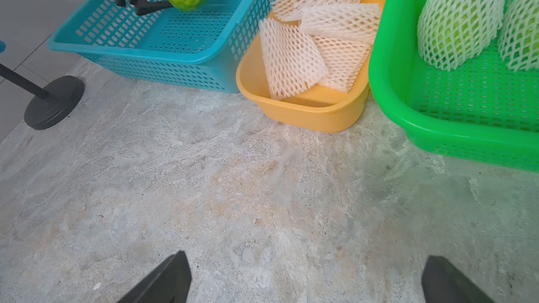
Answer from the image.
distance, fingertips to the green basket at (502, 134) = 15.7 cm
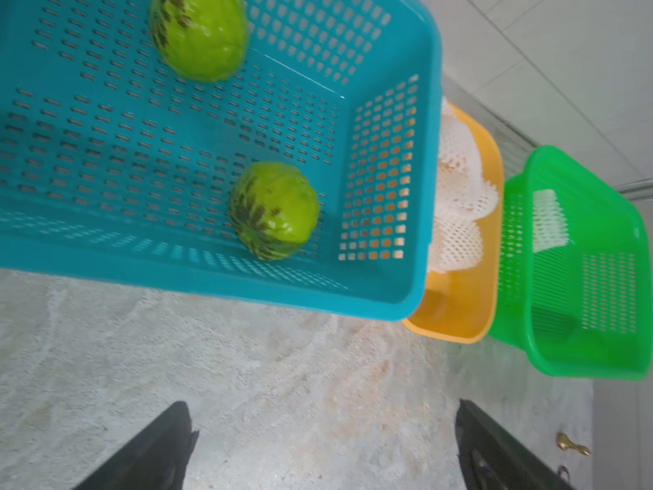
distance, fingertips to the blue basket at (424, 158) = 20.6 cm
